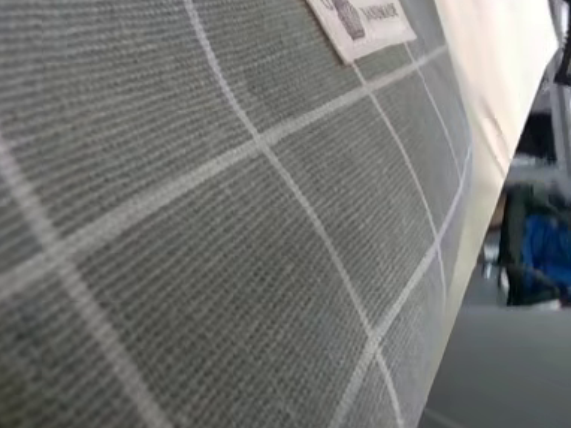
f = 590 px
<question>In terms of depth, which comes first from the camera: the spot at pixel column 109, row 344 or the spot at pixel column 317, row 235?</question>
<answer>the spot at pixel column 109, row 344</answer>
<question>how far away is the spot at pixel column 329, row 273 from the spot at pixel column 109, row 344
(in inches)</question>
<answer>1.5 inches</answer>
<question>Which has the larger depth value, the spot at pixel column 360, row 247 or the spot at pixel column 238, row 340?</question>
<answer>the spot at pixel column 360, row 247</answer>
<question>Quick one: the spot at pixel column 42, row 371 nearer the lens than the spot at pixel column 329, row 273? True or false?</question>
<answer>true</answer>
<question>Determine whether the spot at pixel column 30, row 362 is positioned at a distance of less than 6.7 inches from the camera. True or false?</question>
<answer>true</answer>
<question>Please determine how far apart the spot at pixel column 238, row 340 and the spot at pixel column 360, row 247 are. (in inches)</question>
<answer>1.6 inches</answer>
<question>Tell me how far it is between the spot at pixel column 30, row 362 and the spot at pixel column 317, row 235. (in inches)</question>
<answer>1.9 inches</answer>
